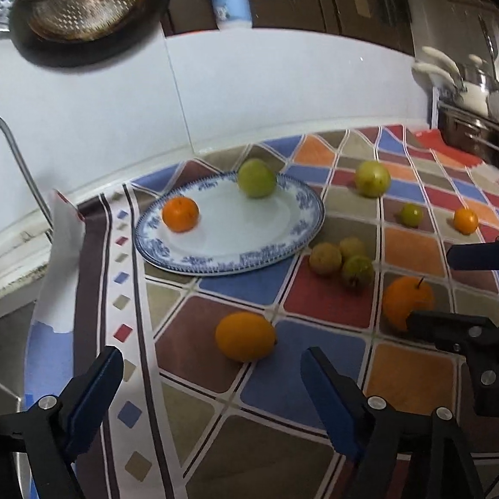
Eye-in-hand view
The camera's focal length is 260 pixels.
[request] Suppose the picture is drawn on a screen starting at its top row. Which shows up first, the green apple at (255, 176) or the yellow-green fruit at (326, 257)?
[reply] the green apple
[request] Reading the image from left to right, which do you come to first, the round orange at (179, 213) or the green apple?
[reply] the round orange
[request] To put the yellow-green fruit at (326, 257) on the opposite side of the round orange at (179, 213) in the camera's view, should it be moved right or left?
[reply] left
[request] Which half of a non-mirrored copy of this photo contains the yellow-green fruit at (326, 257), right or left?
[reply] right
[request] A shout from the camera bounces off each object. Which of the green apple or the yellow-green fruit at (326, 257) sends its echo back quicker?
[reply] the yellow-green fruit
